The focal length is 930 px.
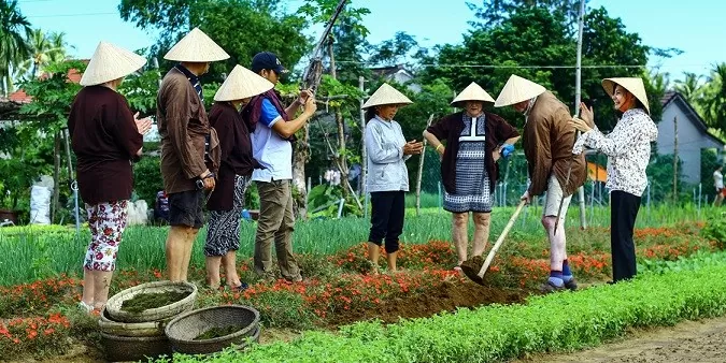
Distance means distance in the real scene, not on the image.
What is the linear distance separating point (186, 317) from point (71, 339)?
0.78 meters

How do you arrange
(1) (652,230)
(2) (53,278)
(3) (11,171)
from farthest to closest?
(3) (11,171) → (1) (652,230) → (2) (53,278)

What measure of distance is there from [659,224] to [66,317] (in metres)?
12.5

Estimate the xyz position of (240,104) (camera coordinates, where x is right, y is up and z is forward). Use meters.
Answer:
(-0.97, 0.61, 7.39)

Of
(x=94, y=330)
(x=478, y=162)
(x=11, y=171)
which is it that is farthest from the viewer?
(x=11, y=171)

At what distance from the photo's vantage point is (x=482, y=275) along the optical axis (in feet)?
25.2

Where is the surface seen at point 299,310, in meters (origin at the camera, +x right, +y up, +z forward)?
(-0.42, -0.87, 6.23)

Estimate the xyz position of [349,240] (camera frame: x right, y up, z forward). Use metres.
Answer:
(-0.15, -0.64, 10.12)

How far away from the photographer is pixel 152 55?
33.8m

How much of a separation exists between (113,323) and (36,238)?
3935mm

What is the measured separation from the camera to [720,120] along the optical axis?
46688 mm

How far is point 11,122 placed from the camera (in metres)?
22.3

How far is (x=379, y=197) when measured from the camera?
8523mm

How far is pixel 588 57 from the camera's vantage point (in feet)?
115

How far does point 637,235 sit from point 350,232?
5016 mm

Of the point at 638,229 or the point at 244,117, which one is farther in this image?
the point at 638,229

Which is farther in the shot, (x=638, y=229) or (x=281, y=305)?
(x=638, y=229)

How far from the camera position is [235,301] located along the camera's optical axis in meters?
6.15

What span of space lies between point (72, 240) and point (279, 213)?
2344 mm

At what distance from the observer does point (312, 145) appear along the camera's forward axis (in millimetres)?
31016

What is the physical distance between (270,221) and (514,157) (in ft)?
66.7

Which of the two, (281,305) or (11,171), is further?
(11,171)

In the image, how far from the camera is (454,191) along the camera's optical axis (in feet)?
28.9
